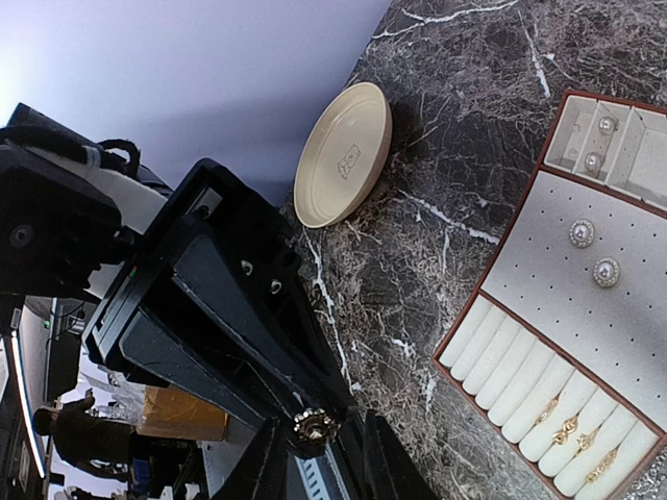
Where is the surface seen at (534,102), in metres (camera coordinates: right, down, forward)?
(0.165, -0.116, 0.230)

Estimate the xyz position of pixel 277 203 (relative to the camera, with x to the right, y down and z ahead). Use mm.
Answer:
(-87, -88, 663)

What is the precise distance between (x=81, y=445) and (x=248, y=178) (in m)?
2.62

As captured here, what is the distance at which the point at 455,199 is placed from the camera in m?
0.28

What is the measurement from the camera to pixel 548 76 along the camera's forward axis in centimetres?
22.0

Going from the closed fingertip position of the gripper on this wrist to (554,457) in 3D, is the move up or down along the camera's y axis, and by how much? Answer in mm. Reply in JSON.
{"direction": "down", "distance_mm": 58}

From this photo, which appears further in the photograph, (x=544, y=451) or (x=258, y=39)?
(x=258, y=39)

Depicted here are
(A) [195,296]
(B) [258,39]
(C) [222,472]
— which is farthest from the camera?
(C) [222,472]

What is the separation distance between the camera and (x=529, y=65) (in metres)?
0.24

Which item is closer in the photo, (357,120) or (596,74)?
(596,74)

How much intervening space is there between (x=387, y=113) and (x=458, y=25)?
0.14 meters

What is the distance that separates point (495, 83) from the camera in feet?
0.88

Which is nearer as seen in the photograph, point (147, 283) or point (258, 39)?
point (147, 283)

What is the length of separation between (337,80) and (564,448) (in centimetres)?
59.1

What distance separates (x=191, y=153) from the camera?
1.847 ft

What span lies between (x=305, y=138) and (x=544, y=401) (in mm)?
553

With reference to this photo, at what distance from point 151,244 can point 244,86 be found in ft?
1.58

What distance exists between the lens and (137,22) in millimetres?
419

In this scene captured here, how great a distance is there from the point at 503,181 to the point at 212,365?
23.8 centimetres

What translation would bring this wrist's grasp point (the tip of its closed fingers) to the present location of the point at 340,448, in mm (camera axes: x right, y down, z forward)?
(16, 146, 227)

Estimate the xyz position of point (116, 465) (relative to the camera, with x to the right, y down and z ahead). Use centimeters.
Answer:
(-160.6, 165.8, 209.4)

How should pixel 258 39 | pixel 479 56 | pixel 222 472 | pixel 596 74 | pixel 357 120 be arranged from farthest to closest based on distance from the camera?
pixel 222 472 → pixel 258 39 → pixel 357 120 → pixel 479 56 → pixel 596 74

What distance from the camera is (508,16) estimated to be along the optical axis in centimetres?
26.3

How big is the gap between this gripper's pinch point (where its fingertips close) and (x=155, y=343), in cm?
6.6

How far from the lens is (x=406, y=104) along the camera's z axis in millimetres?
375

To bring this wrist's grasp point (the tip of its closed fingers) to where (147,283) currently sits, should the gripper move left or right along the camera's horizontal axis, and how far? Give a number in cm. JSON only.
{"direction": "left", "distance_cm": 6.6}

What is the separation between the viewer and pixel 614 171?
0.15 metres
